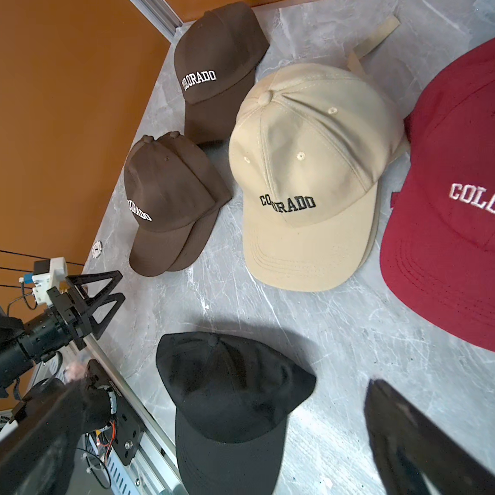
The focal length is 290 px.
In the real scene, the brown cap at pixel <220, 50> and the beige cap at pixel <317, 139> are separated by 27.9 centimetres, point to point.
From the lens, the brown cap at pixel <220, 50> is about 47.6 centimetres away.
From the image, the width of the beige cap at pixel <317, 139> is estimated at 18.2 centimetres.
